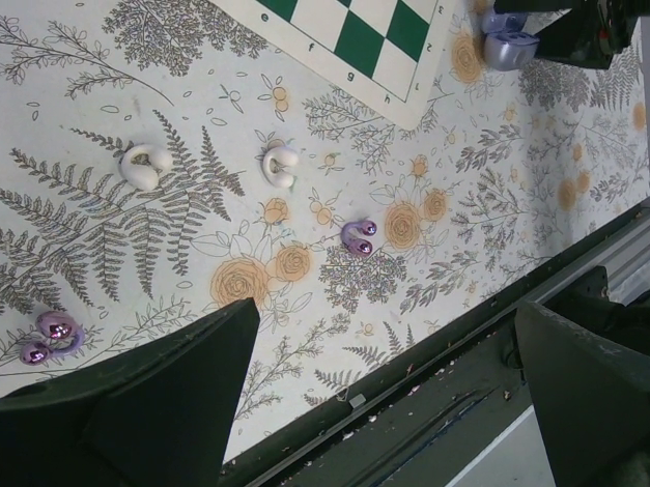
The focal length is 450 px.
> Pick the purple earbud seen at 360,246 as your reference: is the white earbud seen at 140,173 to the left or to the right in the frame?
left
> Looking at this image, if the gripper moves 60 millimetres forward, will the fingertips travel beyond the white earbud seen at 140,173? Return a boolean.
False
